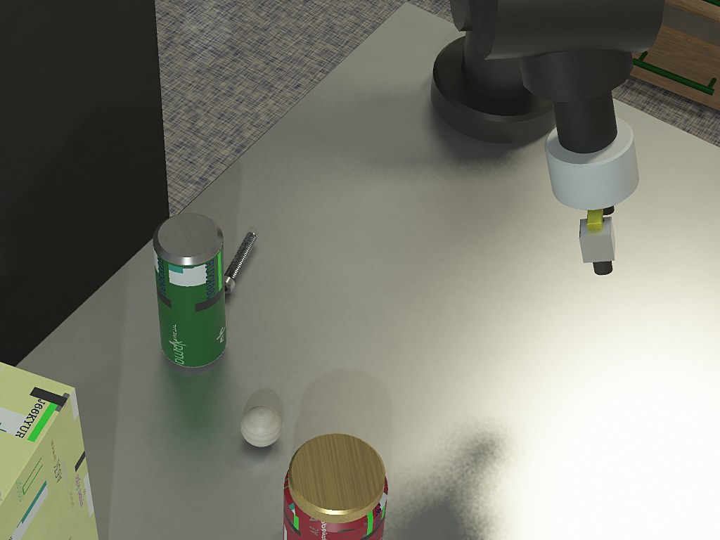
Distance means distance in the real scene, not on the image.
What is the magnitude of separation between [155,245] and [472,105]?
0.39m

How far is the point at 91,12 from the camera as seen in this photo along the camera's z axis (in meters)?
1.72

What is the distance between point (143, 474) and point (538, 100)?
520mm

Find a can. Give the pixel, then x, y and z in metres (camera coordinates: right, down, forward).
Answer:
(190,289), at (-0.128, 0.015, 1.159)

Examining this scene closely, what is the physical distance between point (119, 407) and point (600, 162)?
1.418 feet

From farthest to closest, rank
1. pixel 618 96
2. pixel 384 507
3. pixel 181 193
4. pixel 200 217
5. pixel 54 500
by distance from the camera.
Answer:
1. pixel 618 96
2. pixel 181 193
3. pixel 200 217
4. pixel 384 507
5. pixel 54 500

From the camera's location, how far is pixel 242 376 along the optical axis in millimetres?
1234

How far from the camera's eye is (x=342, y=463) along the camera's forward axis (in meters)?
1.07

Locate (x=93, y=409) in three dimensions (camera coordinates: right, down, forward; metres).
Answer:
(-0.210, 0.110, 1.206)

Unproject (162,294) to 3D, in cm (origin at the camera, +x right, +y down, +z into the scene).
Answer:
(-15.3, 1.9, 117.8)

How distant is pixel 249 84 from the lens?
2495mm

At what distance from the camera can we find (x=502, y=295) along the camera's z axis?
130.4 cm

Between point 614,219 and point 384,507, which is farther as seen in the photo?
point 614,219

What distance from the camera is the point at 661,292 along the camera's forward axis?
131.4 centimetres

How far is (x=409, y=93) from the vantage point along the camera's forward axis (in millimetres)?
1465

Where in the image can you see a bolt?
(238, 261)

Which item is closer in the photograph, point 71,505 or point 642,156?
point 71,505

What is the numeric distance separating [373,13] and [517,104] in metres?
1.26

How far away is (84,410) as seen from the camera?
1.21m
